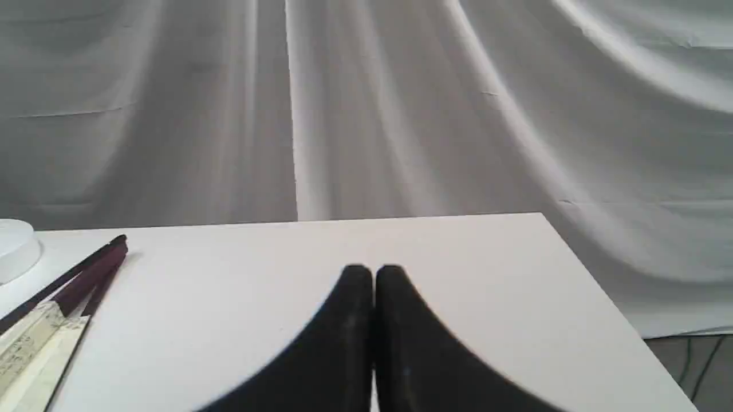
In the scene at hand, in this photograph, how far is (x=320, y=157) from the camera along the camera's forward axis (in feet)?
4.633

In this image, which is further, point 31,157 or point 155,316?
point 31,157

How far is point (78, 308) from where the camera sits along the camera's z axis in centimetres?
51.8

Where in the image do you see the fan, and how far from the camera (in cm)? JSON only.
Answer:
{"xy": [63, 298], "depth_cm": 50.6}

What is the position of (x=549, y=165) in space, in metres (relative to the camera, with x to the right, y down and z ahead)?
(0.481, -0.034, 1.405)

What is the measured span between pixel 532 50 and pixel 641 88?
0.987 feet

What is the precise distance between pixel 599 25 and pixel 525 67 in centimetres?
20.9

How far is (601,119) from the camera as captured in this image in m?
1.386

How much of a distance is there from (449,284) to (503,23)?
0.967 m

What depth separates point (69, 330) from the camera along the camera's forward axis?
1.583 feet

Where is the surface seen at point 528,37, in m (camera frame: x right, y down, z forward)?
(0.407, -0.361, 1.346)

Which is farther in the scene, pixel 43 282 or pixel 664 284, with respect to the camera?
pixel 664 284

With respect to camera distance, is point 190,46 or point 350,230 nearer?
point 350,230

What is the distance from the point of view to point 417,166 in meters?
1.413

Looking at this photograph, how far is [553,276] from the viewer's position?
0.559 meters

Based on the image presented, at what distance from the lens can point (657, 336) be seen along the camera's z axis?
156.5cm

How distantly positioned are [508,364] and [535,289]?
0.123 m

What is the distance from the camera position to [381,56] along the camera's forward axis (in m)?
1.339
